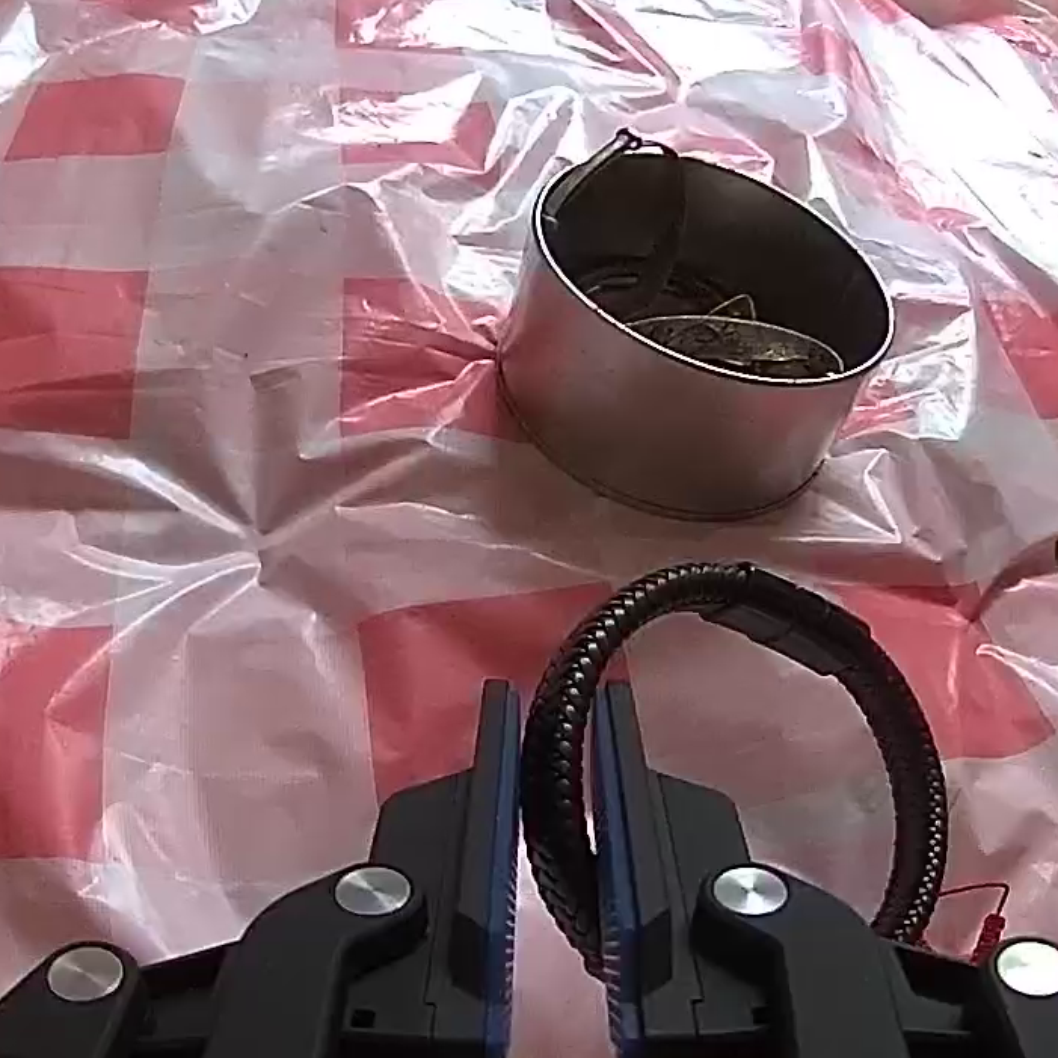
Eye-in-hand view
**What does the metal tin seen at column 661, row 429 measure across? In centimetres, please. Number only.**
8.6

**How far does the metal tin seen at column 661, row 429 lie from the point of view of this shot? In centimetres, please. Number only.**
21.5

